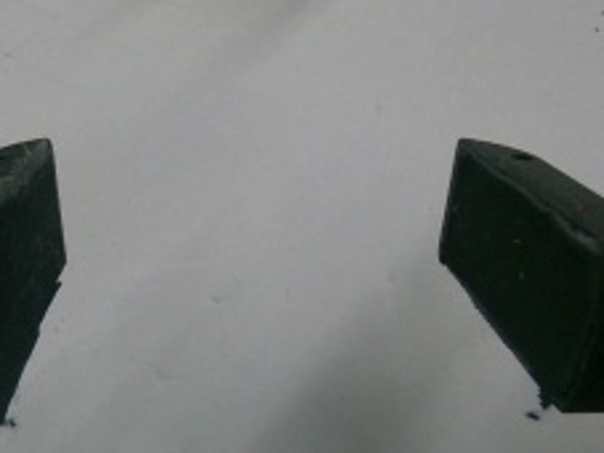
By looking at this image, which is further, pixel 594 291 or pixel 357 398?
pixel 357 398

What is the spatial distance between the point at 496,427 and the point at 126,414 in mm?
82

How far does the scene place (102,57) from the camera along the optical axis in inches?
9.13

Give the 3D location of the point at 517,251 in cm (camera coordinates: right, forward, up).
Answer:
(3.2, 9.2, -0.4)

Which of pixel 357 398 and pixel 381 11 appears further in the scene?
pixel 381 11

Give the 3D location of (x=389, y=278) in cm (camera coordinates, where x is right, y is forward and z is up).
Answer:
(2.1, 14.7, -1.3)

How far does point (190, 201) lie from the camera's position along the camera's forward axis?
0.174 meters

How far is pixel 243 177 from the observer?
17.6cm

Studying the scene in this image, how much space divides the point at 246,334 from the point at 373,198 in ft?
0.170

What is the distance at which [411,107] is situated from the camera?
7.15 inches

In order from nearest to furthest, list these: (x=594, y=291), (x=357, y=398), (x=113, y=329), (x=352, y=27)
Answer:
(x=594, y=291), (x=357, y=398), (x=113, y=329), (x=352, y=27)

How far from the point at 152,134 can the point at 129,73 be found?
43mm

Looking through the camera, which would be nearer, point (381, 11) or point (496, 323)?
point (496, 323)

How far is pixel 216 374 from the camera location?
13.9cm

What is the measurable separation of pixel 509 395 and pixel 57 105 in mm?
187

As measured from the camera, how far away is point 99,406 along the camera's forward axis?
0.138m

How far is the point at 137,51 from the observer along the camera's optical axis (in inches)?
9.03

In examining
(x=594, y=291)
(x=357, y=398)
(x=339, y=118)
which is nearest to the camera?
(x=594, y=291)

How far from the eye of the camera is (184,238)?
0.543 ft

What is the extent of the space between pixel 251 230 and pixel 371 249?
3.4cm

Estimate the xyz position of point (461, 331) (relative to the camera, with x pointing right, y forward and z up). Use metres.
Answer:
(0.035, 0.136, -0.024)

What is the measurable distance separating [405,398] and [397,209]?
0.052m

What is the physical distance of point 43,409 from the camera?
139mm
